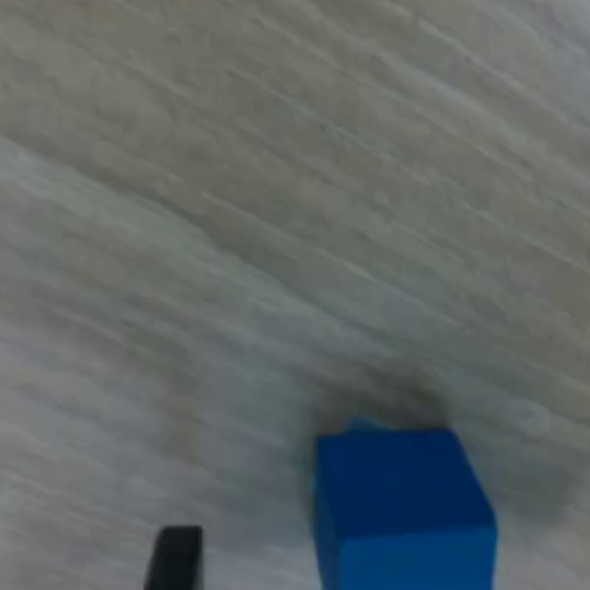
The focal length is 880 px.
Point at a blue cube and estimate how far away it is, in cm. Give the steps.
Position in the image: (405, 513)
Opposite edges: (315, 509), (492, 509)
Span in the image = 492 - 315 = 177 px
Real span ~ 3.0 cm
Distance = focal length * real span / span in the image = 880 * 3.0 / 177 = 14.9 cm
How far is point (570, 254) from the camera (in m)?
0.15
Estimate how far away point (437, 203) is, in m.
0.14
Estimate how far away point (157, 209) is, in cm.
13.7
